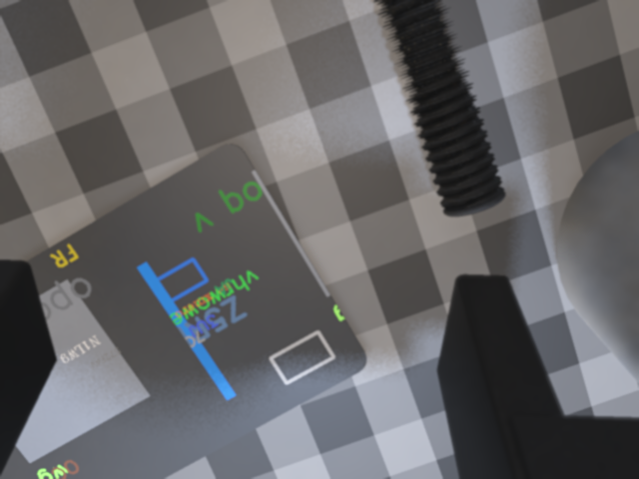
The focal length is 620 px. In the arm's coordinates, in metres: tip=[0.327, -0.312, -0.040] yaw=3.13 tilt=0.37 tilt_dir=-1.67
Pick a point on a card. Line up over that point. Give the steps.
Card: pixel (178, 329)
Where the gripper would land: (253, 285)
Gap right in the picture ≈ -0.015 m
Gap up in the picture ≈ -0.010 m
Picture right, in the arm's axes = (cos(yaw), sin(yaw)) = (cos(3.13), sin(3.13)) = (-1.000, 0.012)
Picture up, in the arm's axes = (-sin(yaw), cos(yaw)) = (-0.012, -1.000)
Move = gap right * picture right + gap up * picture up = -0.015 * (-1.000, 0.012) + (-0.010) * (-0.012, -1.000) = (0.015, 0.010) m
New position = tip + move = (0.327, -0.312) + (0.015, 0.010) = (0.342, -0.302) m
Distance to move = sqrt(0.015^2 + 0.010^2) = 0.018 m
Lined up to begin with (within 0.02 m)? 0.018 < 0.02, so yes
